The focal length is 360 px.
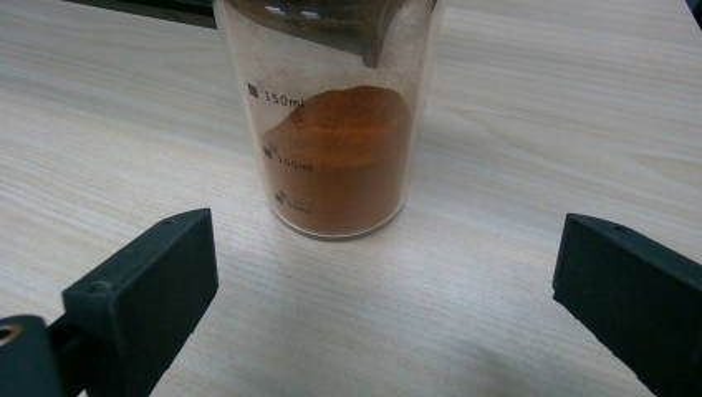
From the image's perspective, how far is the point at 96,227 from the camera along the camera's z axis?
6.47 inches

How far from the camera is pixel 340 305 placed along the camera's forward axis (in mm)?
146

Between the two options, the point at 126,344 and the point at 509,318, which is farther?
the point at 509,318

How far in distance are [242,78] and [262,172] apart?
0.151 ft

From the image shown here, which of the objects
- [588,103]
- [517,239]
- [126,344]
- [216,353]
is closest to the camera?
[126,344]

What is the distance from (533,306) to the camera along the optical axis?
0.481ft

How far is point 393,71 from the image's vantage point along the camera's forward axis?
0.110 metres

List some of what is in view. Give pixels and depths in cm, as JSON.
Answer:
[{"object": "jar", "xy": [335, 139], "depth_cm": 12.2}]

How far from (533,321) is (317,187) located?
10.1 cm

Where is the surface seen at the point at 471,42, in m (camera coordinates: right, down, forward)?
(0.095, -0.123, 0.280)

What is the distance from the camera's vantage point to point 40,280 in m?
0.148

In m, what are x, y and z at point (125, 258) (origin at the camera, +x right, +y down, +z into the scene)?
(-0.041, 0.011, 0.066)

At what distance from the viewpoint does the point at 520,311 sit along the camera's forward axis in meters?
0.145

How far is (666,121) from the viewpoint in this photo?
0.224 m

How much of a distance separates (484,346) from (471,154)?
4.16 inches

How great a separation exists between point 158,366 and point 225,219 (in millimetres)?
107

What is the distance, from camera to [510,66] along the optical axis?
25.9 centimetres

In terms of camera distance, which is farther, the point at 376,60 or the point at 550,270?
the point at 550,270
